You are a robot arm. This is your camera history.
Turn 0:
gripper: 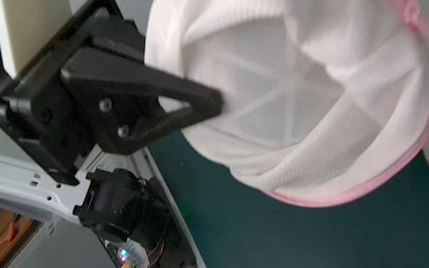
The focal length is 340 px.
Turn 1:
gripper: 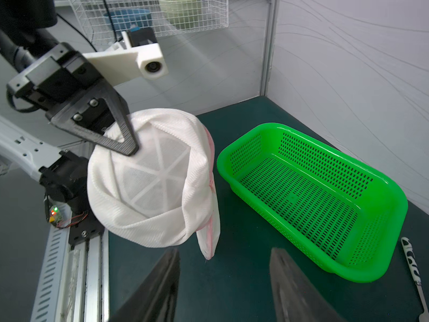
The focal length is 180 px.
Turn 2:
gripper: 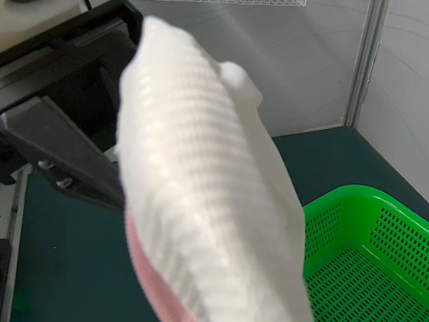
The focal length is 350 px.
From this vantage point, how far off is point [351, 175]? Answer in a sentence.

Point [351, 175] sits 76.0 cm from the camera.

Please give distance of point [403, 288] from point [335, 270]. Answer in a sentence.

Going straight from point [403, 288] to point [335, 270] covers 11.4 cm.

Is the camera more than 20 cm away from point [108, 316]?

Yes

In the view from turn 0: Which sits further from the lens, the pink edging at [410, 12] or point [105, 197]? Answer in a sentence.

In terms of distance to the camera, between point [105, 197] and the pink edging at [410, 12] the larger belongs to point [105, 197].

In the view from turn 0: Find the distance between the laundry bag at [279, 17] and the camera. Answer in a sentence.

The depth at the laundry bag at [279, 17] is 13.9 cm.

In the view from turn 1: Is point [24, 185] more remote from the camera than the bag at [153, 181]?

Yes

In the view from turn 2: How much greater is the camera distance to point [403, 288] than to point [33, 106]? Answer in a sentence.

Compared with point [33, 106], point [403, 288] is farther from the lens by 31.8 cm.

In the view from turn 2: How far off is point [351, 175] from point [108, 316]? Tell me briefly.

Straight-line distance, point [108, 316] to point [351, 175]: 54.9 cm.

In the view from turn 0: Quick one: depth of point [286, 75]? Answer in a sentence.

Point [286, 75] is at a depth of 16.3 cm.

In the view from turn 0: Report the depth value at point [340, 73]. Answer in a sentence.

Point [340, 73] has a depth from the camera of 14.8 cm.

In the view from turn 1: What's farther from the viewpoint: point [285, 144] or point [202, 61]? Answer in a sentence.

Of point [285, 144] and point [202, 61], the one farther from the camera is point [202, 61].

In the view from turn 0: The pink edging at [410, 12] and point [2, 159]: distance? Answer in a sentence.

In the real scene, the pink edging at [410, 12] and point [2, 159] are separated by 46.8 cm, point to point.

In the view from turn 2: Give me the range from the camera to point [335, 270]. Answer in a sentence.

The picture puts point [335, 270] at a depth of 54.1 cm.

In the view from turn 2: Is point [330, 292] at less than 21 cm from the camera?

No

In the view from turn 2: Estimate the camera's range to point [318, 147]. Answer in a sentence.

Looking through the camera, point [318, 147] is about 84.5 cm away.

